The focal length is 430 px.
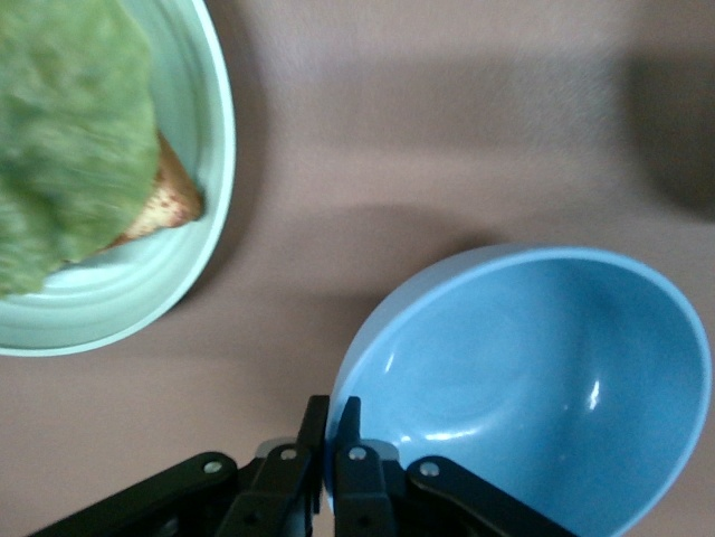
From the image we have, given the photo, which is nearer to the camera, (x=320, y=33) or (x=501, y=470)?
(x=320, y=33)

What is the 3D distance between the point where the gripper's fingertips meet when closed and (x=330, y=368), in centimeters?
5.5

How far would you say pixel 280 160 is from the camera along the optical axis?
180 mm

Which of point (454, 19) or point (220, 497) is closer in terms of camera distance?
point (220, 497)

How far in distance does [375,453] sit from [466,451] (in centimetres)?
10.4

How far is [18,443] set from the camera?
242mm

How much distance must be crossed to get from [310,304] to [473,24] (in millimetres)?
134

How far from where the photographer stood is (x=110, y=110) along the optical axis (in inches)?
5.58

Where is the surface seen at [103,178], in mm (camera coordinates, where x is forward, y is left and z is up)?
(151, 91, 33)

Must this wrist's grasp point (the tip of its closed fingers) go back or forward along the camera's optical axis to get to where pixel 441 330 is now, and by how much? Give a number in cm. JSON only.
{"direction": "forward", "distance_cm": 2.6}

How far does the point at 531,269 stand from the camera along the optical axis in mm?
168

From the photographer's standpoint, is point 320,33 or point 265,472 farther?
point 320,33

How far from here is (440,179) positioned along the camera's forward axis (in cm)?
18.2

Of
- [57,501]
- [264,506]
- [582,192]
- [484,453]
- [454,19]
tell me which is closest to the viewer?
[264,506]

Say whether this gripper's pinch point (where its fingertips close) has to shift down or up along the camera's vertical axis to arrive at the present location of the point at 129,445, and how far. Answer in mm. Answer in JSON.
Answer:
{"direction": "down", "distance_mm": 34}

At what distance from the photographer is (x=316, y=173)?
18.2 centimetres

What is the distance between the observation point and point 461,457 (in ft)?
0.68

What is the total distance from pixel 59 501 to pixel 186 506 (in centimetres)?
22.8

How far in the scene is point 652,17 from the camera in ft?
0.52

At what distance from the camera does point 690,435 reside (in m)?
0.15

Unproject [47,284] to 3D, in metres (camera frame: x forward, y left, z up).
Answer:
(0.195, 0.143, -0.005)

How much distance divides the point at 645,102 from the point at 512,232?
70mm

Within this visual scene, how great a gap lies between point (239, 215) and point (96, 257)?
6.9 centimetres

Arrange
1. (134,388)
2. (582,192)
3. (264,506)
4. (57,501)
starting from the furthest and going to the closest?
1. (57,501)
2. (134,388)
3. (582,192)
4. (264,506)

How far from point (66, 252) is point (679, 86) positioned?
0.24m

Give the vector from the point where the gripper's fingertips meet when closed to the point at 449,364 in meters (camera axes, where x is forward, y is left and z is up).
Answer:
(0.034, -0.051, 0.021)

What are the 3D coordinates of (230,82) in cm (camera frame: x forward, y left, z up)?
(16.8, 5.1, 7.5)
